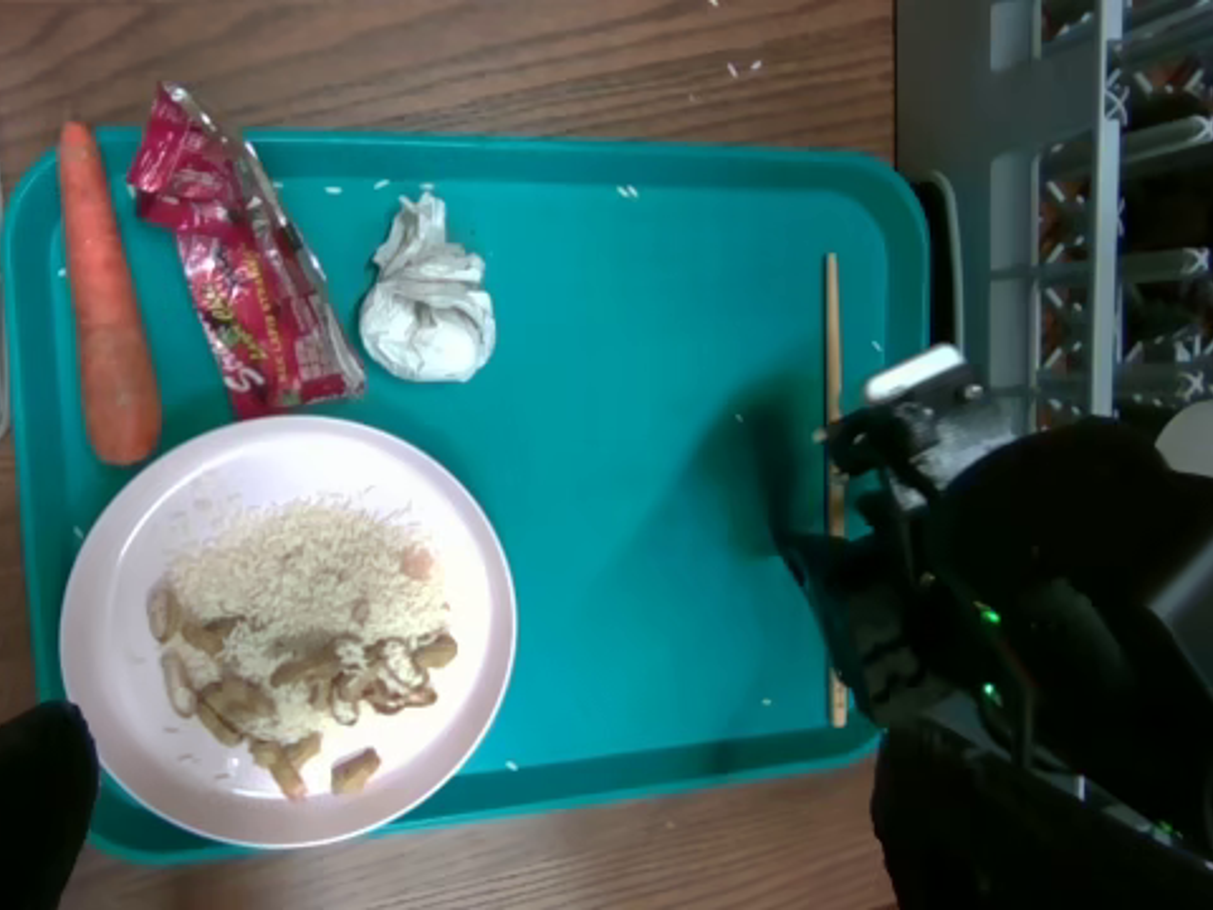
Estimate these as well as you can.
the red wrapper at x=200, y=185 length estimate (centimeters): 12.1
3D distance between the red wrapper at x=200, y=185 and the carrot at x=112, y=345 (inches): 2.7
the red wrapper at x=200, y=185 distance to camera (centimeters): 29.7
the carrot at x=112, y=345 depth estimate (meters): 0.309
